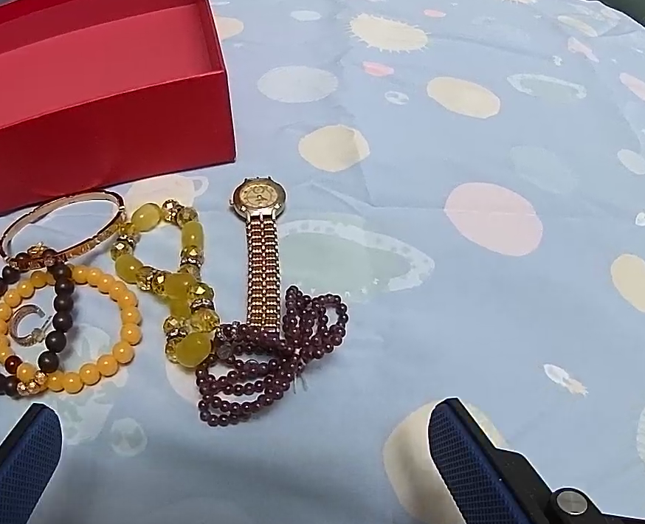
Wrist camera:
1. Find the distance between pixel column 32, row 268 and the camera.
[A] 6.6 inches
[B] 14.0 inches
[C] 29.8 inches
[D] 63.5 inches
A
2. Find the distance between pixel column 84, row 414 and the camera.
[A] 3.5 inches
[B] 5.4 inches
B
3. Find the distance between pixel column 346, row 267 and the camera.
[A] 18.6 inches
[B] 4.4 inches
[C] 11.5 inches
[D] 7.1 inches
D
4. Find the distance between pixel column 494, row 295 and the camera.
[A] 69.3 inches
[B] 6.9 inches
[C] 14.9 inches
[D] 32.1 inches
B
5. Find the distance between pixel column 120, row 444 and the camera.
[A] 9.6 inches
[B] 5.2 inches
B
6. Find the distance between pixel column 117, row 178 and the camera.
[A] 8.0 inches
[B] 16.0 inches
A
